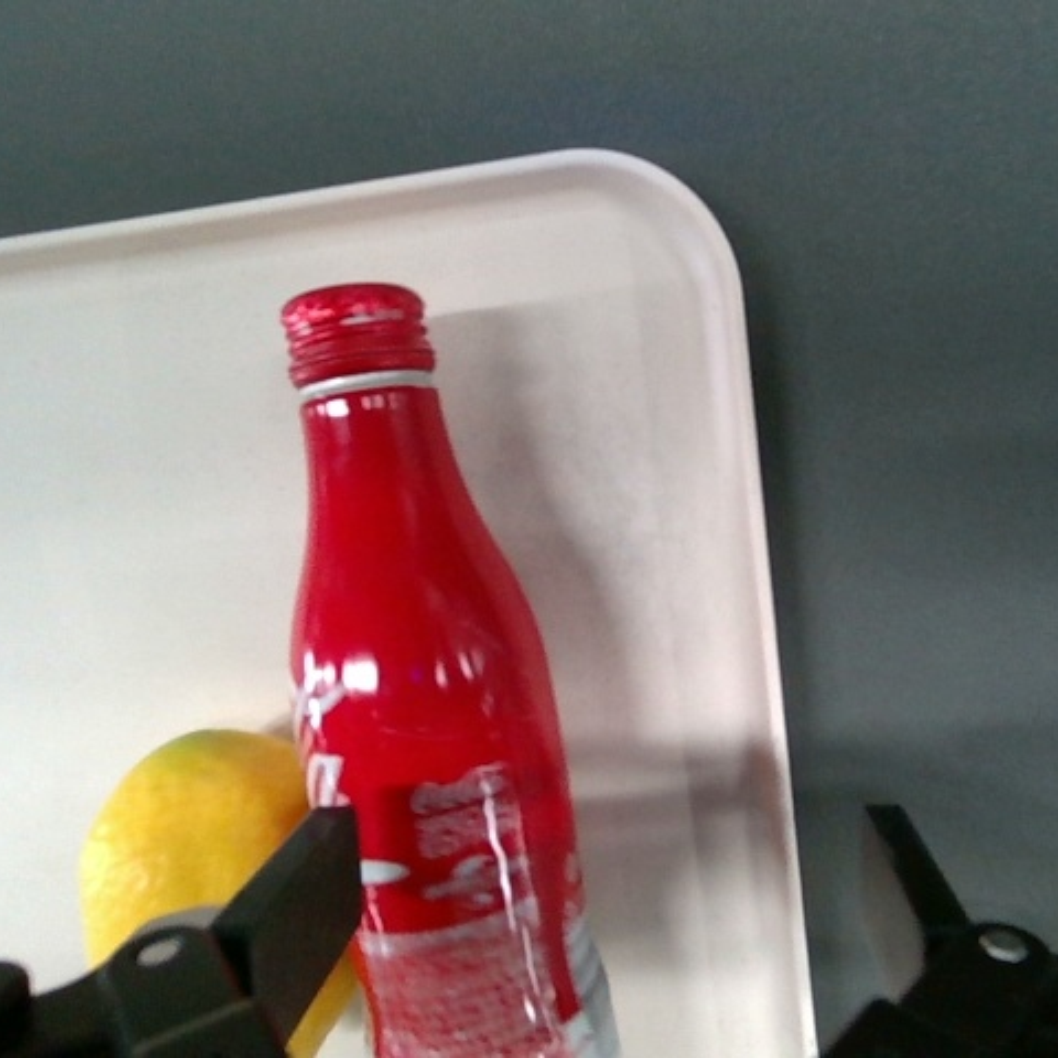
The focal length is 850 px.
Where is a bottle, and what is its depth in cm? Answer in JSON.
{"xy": [419, 677], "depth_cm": 15.8}
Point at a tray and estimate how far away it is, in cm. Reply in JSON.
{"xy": [49, 483], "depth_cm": 21.5}
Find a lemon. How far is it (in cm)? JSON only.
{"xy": [199, 814], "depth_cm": 17.5}
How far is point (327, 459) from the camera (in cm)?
16.4
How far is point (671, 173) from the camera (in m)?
0.195
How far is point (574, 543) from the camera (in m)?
0.202
